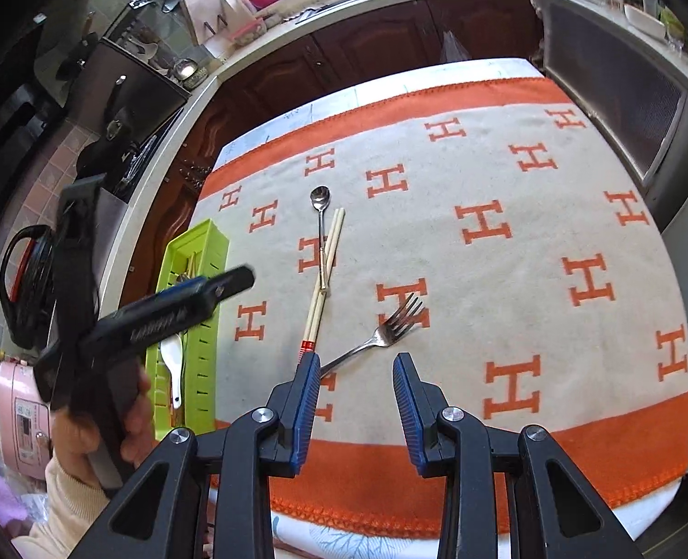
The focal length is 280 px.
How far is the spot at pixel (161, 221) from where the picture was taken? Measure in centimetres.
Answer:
54.2
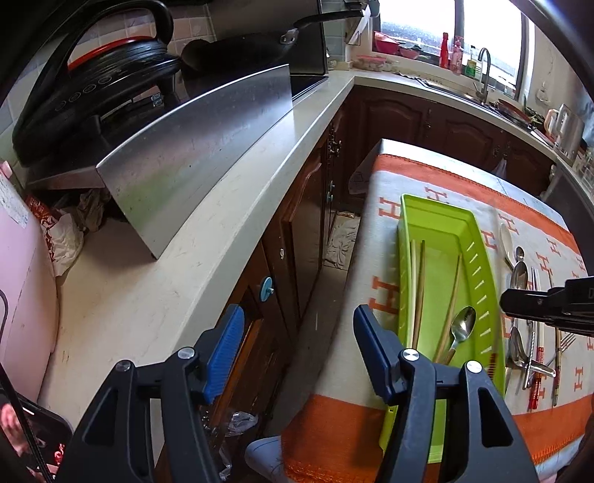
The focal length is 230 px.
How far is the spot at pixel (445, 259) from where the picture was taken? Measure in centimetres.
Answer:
25.8
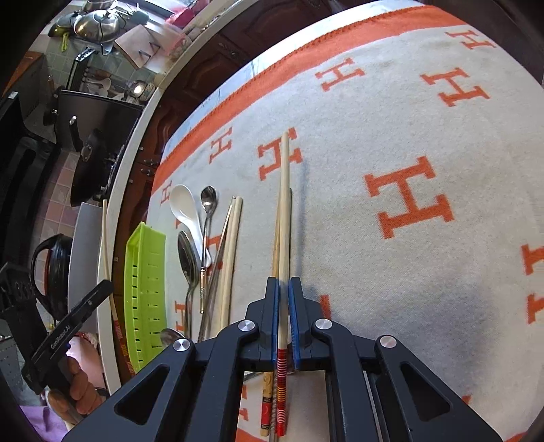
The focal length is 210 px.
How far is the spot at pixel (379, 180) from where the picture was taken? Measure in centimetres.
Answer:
11.9
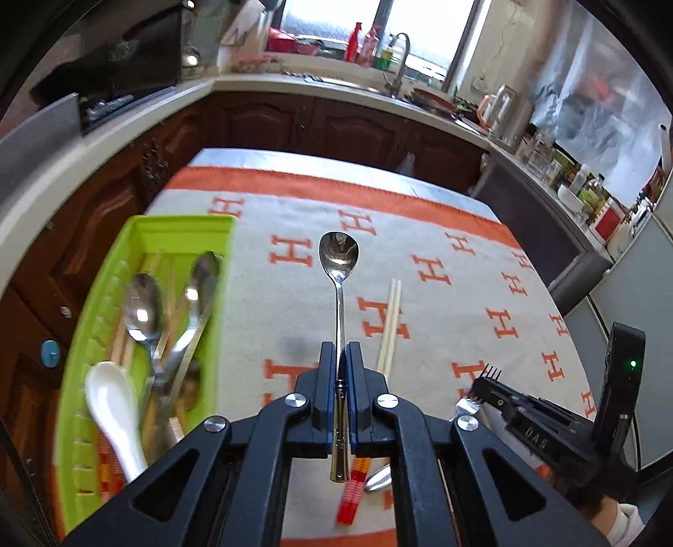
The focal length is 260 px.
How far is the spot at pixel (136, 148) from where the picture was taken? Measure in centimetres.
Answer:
33.3
